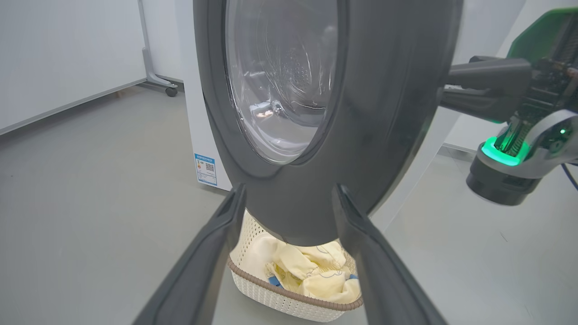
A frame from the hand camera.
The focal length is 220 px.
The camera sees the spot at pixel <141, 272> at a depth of 19 inches.
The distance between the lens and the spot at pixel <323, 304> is 14 inches.
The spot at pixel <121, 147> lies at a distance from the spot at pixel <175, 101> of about 18 inches.
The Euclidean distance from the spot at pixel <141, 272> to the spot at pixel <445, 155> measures 52 inches.
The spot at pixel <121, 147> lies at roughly 33 inches from the camera.
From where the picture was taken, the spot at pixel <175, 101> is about 47 inches away.
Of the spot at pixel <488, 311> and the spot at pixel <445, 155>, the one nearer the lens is the spot at pixel <488, 311>.
